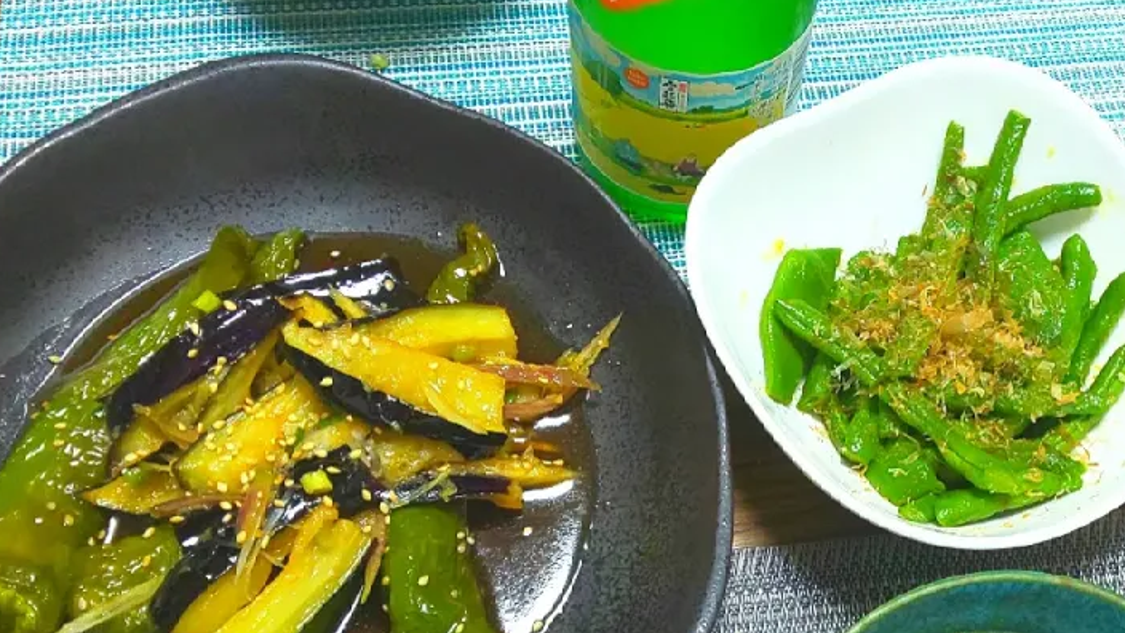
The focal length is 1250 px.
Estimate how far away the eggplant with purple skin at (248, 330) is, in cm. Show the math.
Edges: (104, 406), (404, 276)
True size ≈ 9.4 cm
Apparent size = √((404 - 104)² + (406 - 276)²) = 327 px
Distance from the camera = focal length · true size / apparent size = 1250 · 9.4 / 327 = 35.9 cm
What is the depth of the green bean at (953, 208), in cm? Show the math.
Edges: (953, 121), (955, 277)
True size ≈ 5.0 cm
Apparent size = √((955 - 953)² + (277 - 121)²) = 156 px
Distance from the camera = focal length · true size / apparent size = 1250 · 5.0 / 156 = 40.1 cm
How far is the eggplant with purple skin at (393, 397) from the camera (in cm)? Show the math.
Edges: (285, 346), (504, 418)
True size ≈ 6.5 cm
Apparent size = √((504 - 285)² + (418 - 346)²) = 231 px
Distance from the camera = focal length · true size / apparent size = 1250 · 6.5 / 231 = 35.2 cm
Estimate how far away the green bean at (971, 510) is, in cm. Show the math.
Edges: (933, 513), (1010, 501)
True size ≈ 2.2 cm
Apparent size = √((1010 - 933)² + (513 - 501)²) = 78 px
Distance from the camera = focal length · true size / apparent size = 1250 · 2.2 / 78 = 35.3 cm
